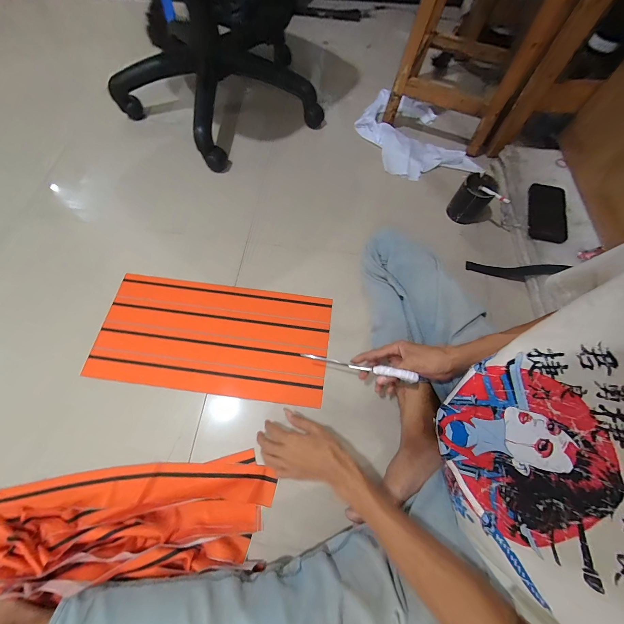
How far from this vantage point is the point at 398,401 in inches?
21.02

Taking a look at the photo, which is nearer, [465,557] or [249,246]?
[465,557]

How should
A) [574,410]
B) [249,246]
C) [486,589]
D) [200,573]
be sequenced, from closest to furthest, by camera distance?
1. [574,410]
2. [486,589]
3. [200,573]
4. [249,246]

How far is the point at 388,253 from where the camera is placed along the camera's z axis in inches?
21.45

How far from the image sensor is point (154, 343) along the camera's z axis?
0.570 metres

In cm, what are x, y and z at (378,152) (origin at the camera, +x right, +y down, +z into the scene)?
(20.3, -48.5, 81.8)

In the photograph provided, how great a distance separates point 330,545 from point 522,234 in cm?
80.0

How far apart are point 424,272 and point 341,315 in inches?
7.89

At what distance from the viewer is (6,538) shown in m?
0.421

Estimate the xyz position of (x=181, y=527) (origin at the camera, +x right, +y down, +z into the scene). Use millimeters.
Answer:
(-214, 354, 442)

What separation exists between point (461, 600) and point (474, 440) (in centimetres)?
15.8

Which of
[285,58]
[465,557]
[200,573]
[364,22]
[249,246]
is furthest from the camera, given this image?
[364,22]

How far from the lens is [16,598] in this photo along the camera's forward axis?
1.250ft

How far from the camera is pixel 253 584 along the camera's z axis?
0.370 m

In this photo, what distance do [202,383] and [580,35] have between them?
1.200 m

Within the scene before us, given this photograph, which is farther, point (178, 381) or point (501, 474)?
point (178, 381)

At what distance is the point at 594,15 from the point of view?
2.016ft

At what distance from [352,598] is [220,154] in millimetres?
934

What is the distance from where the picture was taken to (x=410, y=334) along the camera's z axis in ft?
1.707

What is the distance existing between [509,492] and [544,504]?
0.110ft

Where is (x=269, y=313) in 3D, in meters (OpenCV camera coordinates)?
(-0.096, 0.004, 0.609)

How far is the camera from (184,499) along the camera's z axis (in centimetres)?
45.9
